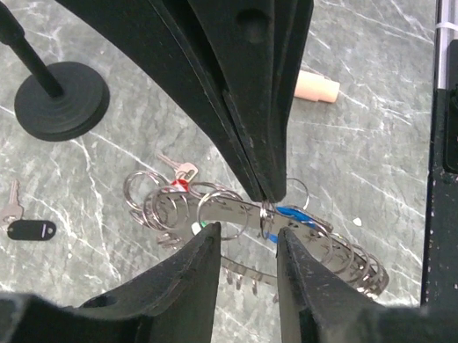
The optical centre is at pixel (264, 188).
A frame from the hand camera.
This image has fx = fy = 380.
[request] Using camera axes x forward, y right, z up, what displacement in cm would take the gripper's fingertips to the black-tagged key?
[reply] (25.0, -24.7, -2.6)
